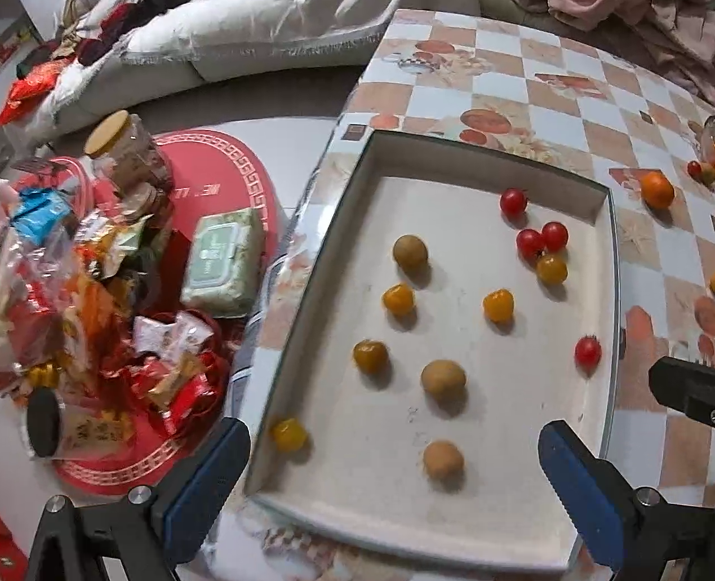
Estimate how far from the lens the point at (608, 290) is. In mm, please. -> Around 203 millimetres.
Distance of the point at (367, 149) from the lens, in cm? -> I'd say 26.7 centimetres.
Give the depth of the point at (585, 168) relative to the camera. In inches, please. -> Somewhere near 10.7 inches.
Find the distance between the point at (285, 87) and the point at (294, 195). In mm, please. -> Straight line: 597 millimetres.
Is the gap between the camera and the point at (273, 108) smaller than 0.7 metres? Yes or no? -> no
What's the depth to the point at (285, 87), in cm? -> 122.3 centimetres.
